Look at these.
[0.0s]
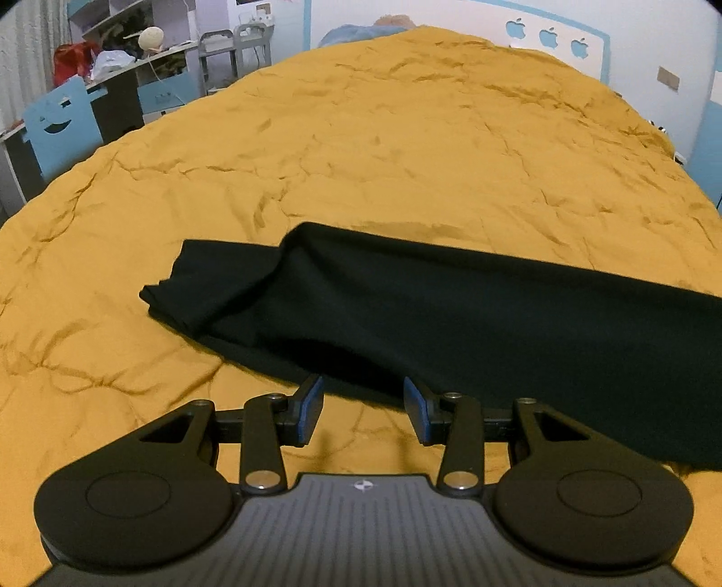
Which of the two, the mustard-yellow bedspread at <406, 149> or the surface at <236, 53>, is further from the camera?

The surface at <236, 53>

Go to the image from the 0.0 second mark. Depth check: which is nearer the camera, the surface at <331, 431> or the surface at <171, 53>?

The surface at <331, 431>

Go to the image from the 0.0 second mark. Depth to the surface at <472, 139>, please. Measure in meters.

0.621 meters

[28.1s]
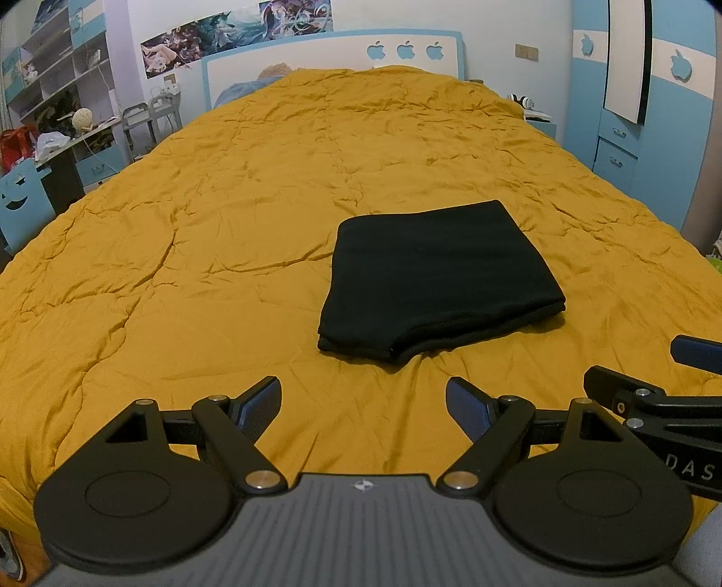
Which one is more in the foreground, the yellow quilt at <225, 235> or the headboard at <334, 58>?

The yellow quilt

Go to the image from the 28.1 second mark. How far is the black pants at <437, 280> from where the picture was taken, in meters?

0.344 meters

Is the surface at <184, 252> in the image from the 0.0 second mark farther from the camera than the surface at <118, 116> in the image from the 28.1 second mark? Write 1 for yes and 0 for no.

0

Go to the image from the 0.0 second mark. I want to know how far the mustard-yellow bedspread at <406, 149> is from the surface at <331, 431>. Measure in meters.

0.502 meters

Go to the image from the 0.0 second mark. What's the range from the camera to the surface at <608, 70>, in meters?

1.158 meters

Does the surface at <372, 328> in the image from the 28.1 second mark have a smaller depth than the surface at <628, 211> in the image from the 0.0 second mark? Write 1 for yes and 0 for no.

1

